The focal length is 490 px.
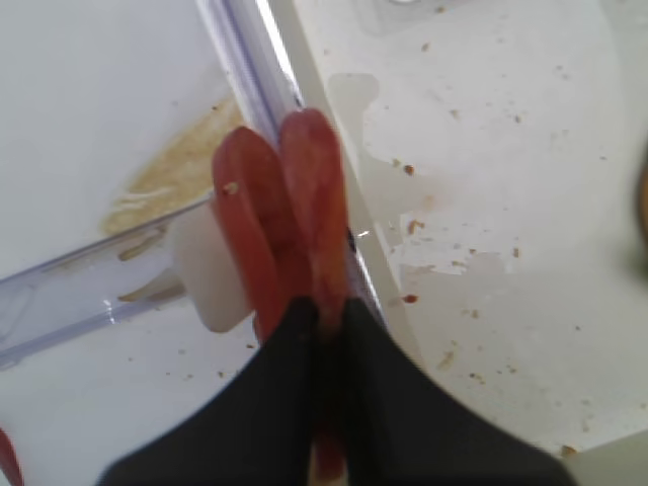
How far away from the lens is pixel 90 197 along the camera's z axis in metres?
0.201

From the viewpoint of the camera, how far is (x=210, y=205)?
0.154 metres

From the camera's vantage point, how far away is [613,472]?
216mm

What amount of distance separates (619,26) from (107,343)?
239 millimetres

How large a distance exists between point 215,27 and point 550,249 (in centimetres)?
15.7

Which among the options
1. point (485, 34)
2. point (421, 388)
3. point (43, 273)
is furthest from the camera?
point (43, 273)

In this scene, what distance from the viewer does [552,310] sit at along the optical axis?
0.210m

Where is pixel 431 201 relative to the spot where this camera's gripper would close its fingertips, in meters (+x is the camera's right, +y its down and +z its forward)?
(0.042, -0.035, 0.078)

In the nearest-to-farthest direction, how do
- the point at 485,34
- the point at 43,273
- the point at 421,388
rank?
the point at 421,388
the point at 485,34
the point at 43,273

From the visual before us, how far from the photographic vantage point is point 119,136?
19.5 centimetres

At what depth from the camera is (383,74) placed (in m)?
0.187

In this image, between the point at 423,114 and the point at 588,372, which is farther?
the point at 588,372

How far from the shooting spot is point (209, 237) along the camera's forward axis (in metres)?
0.152

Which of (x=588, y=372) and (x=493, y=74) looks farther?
(x=588, y=372)

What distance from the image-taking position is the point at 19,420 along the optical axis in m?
0.226

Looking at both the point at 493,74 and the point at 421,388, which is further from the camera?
the point at 493,74

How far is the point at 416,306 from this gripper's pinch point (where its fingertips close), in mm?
97

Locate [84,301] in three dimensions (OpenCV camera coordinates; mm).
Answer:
(-102, 34, 212)

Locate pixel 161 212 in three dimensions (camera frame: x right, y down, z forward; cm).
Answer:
(-6.7, -0.3, 20.3)

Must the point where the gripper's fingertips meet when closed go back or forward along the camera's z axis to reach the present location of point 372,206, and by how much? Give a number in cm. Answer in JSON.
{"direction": "forward", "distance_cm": 7.9}

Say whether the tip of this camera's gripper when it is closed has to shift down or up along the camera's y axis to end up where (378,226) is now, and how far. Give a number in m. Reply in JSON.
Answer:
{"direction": "up", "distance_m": 0.025}

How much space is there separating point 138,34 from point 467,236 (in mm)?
149

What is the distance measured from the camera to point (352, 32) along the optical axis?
0.603 ft

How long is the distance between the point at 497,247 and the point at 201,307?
0.399 feet

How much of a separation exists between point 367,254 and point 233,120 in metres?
0.076

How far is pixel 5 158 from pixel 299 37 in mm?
125

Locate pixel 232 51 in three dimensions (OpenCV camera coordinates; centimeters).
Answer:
(-3.5, -6.3, 18.6)
